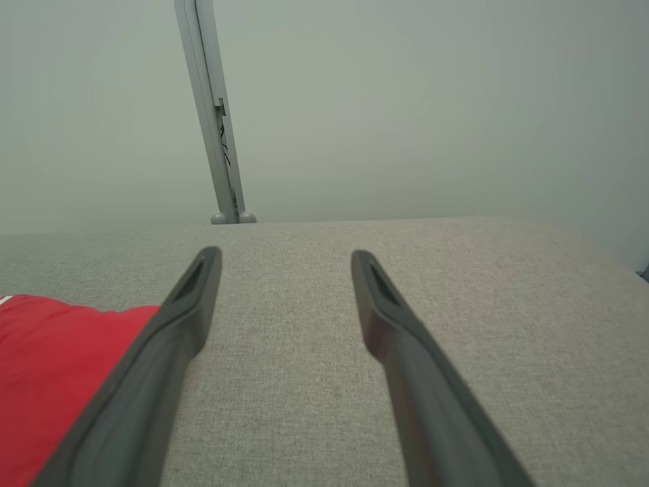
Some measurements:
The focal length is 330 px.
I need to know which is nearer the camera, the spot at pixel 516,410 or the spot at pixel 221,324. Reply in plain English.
The spot at pixel 516,410, it seems.
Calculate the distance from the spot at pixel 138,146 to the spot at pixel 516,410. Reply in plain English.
Estimated: 77.0 cm.
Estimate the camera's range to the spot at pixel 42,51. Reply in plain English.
It's 57.3 cm away.
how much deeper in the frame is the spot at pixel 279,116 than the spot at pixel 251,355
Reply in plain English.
About 38.9 cm.
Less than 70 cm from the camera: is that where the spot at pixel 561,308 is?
yes
